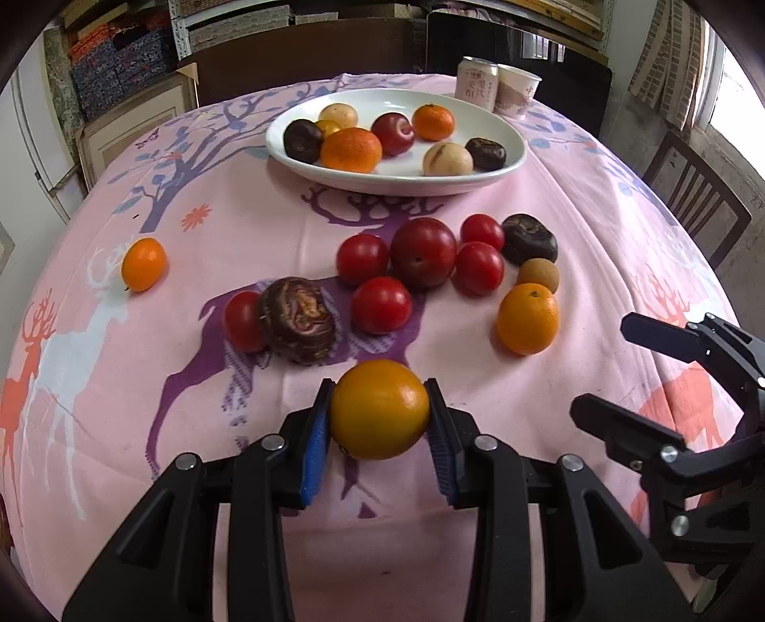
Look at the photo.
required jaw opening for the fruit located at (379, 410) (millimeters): 36
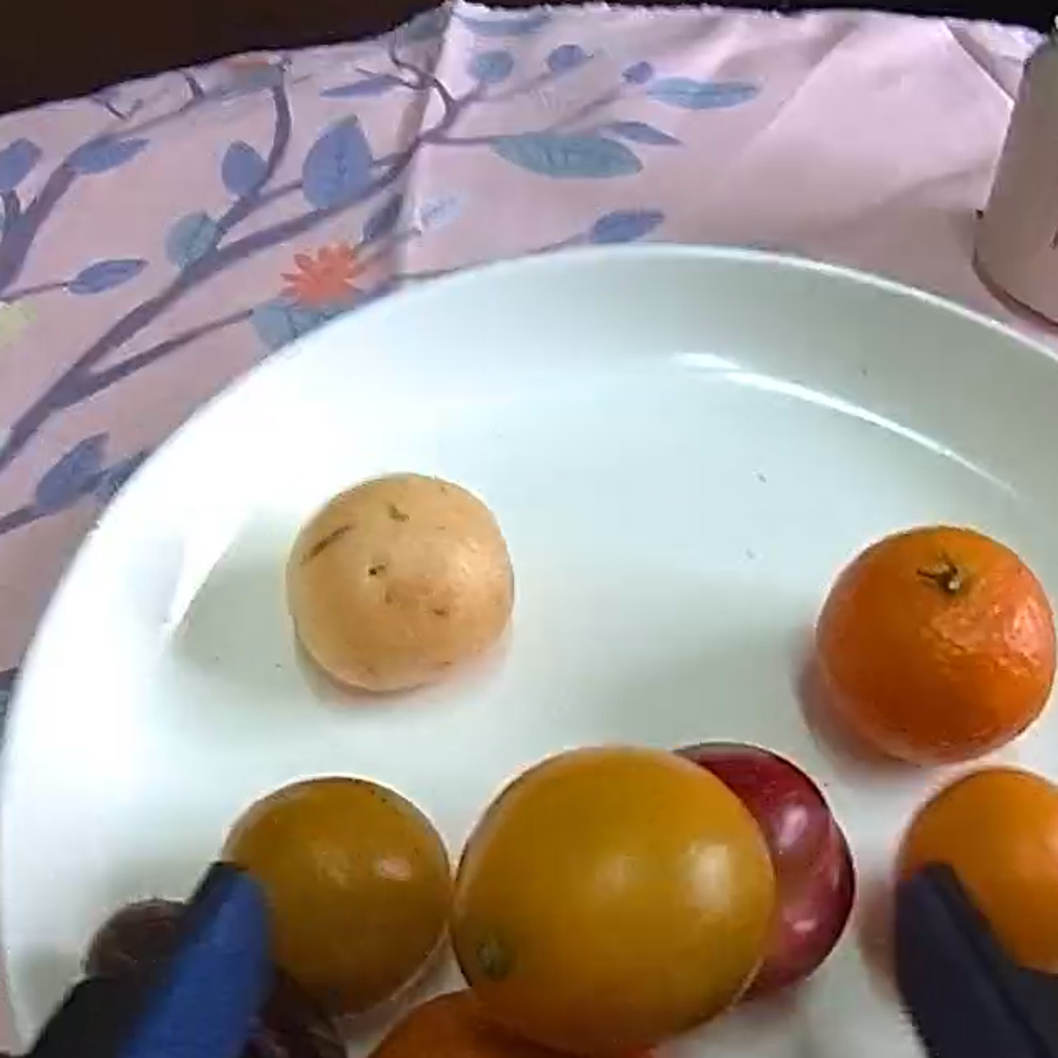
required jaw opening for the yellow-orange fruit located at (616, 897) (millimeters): 36
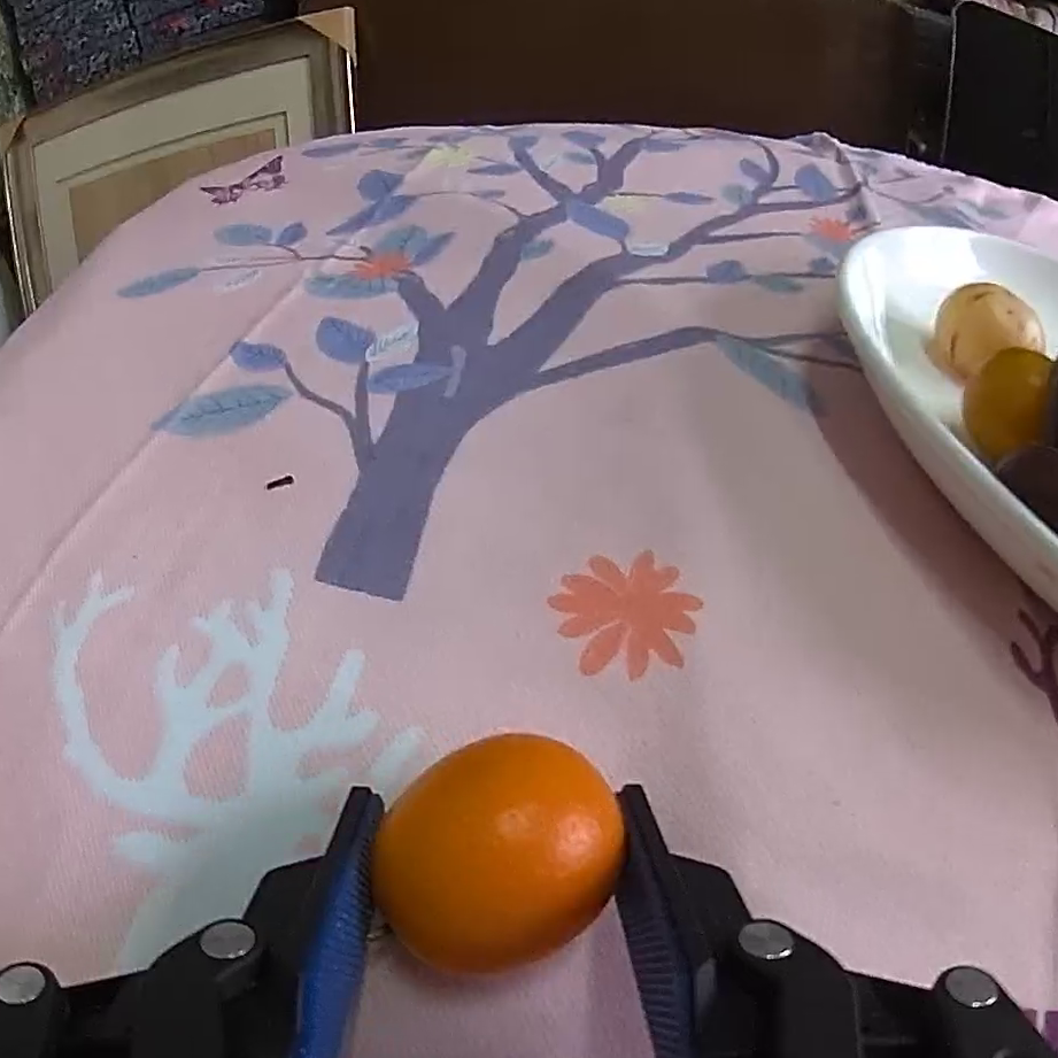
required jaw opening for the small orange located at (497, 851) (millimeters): 41
